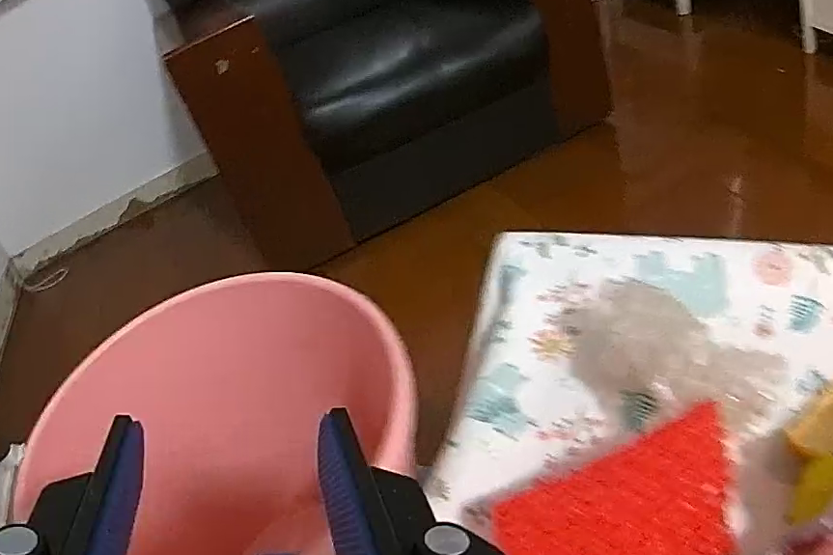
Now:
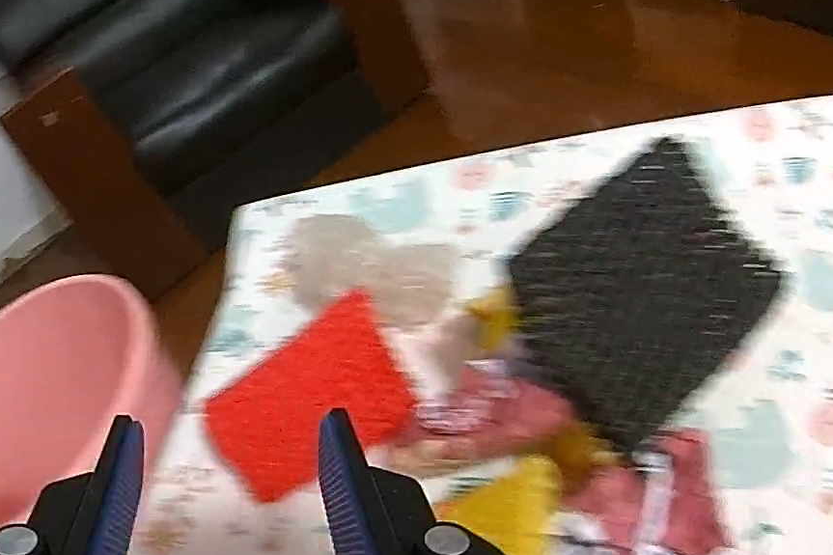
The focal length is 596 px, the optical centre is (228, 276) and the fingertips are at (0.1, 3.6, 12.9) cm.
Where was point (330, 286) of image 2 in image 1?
[656, 380]
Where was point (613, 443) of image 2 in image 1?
out of view
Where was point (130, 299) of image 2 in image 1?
[383, 325]
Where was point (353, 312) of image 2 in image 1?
[705, 432]
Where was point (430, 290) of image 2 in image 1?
[745, 404]
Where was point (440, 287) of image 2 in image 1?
[756, 403]
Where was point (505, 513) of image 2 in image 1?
out of view
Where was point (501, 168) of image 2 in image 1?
[799, 267]
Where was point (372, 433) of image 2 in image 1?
out of view
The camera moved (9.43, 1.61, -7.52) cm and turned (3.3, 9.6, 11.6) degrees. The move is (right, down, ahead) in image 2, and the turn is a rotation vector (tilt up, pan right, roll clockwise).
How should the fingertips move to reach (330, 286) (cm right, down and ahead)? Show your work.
Match in image 1: (656, 380)
Lens distortion: too large to triangulate
Depth by eye ≈ 29.2 cm
Right of the camera = (x − centre x) × depth / focal length = (330 − 228) × 29.2 / 596 = 5.0 cm
Down from the camera = (y − centre y) × depth / focal length = (286 − 276) × 29.2 / 596 = 0.5 cm
From the fingertips = (right, down, depth) − fingertips = (5.0, 0.5, 29.2) − (0.1, 3.6, 12.9) = (4.9, -3.1, 16.3) cm
Between the fingers? no
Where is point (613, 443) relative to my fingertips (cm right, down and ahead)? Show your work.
Match in image 1: out of view, so can't triangulate
Depth by eye ≈ 15.2 cm
Right of the camera ≈ 12.0 cm
Down from the camera ≈ 5.2 cm
From the fingertips = (right, down, depth) − fingertips = (12.0, 5.2, 15.2) − (0.1, 3.6, 12.9) = (11.9, 1.6, 2.3) cm
Between the fingers? no
